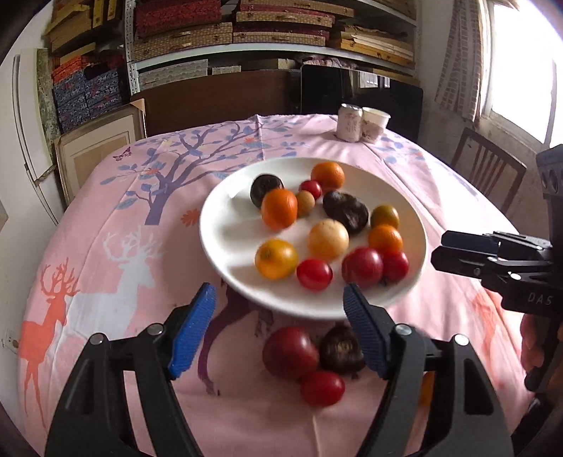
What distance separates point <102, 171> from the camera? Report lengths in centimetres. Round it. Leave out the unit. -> 39
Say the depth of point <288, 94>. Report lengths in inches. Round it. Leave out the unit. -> 42
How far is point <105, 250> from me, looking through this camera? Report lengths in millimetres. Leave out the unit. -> 215
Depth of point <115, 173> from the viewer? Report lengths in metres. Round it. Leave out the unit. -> 0.37
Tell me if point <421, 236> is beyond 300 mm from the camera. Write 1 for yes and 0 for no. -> 0
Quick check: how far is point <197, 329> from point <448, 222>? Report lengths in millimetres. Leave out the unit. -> 369
